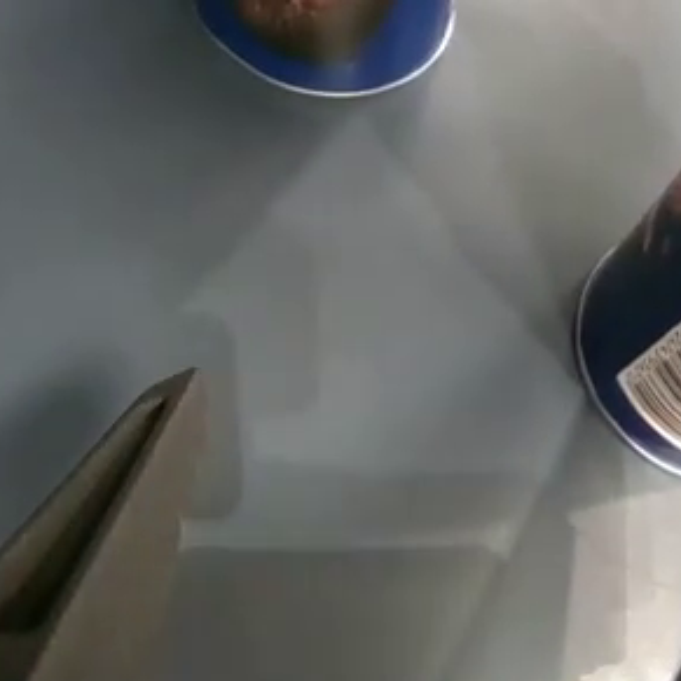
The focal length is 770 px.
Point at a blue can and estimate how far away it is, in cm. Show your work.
Location: (331, 47)
Edges: (223, 49), (443, 49)
Span in pixels = 443 - 223 = 220 px
Real span ≈ 5.4 cm
Distance = focal length * real span / span in pixels = 770 * 5.4 / 220 = 18.9 cm
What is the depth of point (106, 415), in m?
0.155
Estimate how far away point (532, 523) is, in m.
0.164
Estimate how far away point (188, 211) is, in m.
0.172
